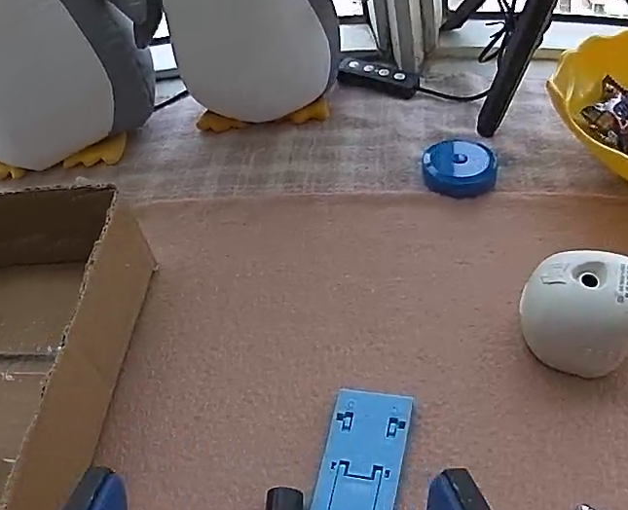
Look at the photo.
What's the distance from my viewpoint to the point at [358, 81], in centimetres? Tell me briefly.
The point at [358, 81] is at a depth of 47.5 cm.
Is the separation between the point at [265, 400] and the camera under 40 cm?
Yes
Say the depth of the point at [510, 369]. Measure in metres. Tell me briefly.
The point at [510, 369] appears at a camera distance of 0.285 m.
